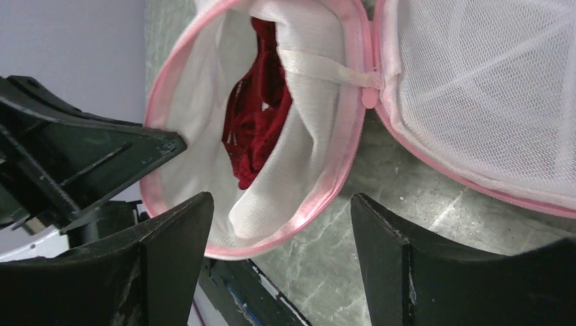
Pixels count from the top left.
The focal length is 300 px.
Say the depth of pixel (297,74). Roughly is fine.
Approximately 13 cm
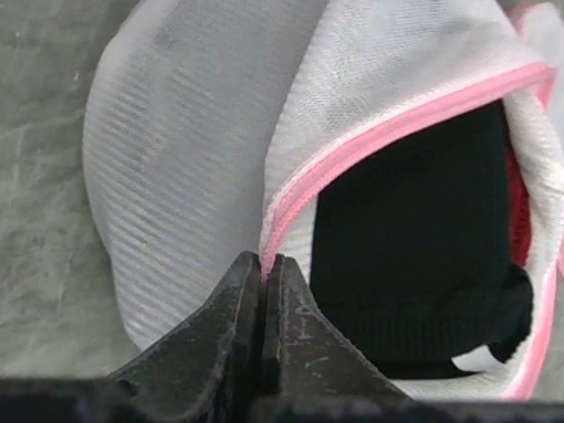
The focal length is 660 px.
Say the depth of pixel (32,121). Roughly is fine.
Approximately 22 cm
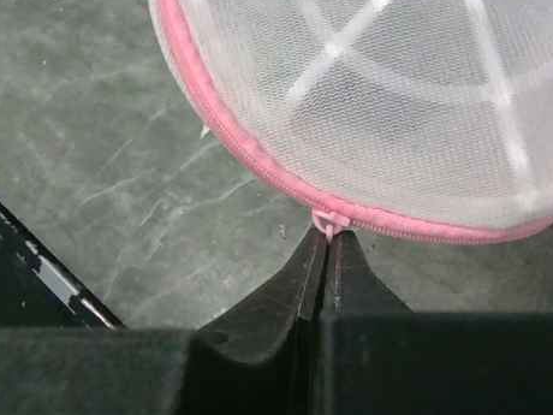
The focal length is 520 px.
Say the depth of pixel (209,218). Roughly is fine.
Approximately 28 cm
